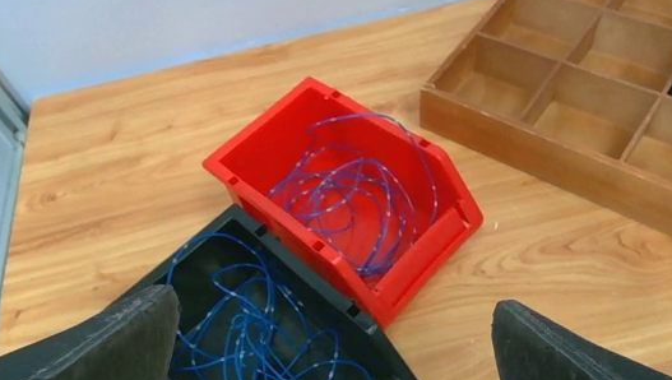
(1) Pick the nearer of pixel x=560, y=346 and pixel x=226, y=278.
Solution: Pixel x=560, y=346.
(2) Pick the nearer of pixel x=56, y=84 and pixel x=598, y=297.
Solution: Pixel x=598, y=297.
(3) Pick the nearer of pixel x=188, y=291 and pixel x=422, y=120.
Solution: Pixel x=188, y=291.
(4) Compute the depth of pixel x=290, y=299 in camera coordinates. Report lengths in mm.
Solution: 418 millimetres.
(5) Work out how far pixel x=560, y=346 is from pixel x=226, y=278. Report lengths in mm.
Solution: 340 millimetres.
